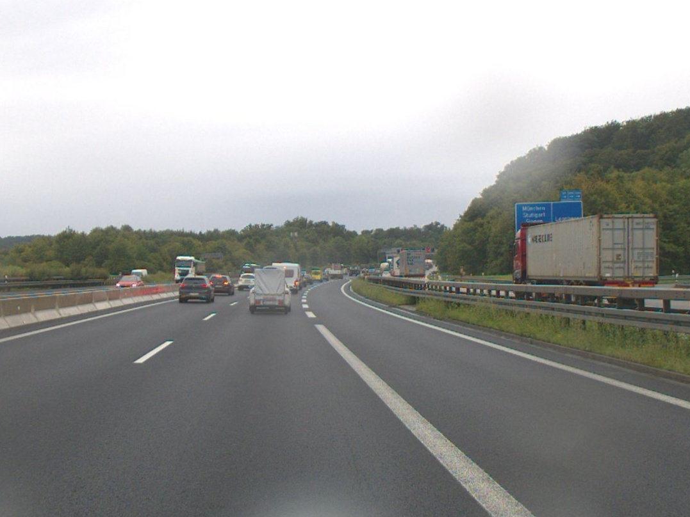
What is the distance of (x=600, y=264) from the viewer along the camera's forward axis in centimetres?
4246

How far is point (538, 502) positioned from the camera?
283 inches

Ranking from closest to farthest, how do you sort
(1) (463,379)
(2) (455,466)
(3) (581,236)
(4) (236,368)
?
1. (2) (455,466)
2. (1) (463,379)
3. (4) (236,368)
4. (3) (581,236)

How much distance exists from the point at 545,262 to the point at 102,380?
38.2 meters

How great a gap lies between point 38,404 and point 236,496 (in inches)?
220

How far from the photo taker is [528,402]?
1294cm

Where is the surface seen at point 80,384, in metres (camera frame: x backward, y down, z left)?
(-14.70, 1.73, 3.81)

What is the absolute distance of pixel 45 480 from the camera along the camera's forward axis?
7.74 metres

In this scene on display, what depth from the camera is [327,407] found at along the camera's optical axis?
12373mm

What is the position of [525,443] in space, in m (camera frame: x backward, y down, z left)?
(-9.87, 1.67, -1.71)

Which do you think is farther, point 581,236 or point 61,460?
point 581,236

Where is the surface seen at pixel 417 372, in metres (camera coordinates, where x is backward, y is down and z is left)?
(-17.06, 1.78, -1.18)

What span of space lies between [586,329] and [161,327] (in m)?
12.4

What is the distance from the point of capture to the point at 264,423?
35.5 feet

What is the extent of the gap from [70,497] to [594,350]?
632 inches

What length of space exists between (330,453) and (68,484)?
2436mm

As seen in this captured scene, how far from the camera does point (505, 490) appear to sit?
7578 millimetres

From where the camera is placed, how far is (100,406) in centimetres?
1208

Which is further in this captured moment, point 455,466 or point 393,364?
point 393,364

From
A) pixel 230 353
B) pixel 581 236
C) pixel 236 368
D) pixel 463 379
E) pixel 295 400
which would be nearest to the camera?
pixel 295 400

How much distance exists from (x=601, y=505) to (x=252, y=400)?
21.2ft

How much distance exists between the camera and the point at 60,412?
11.6 meters
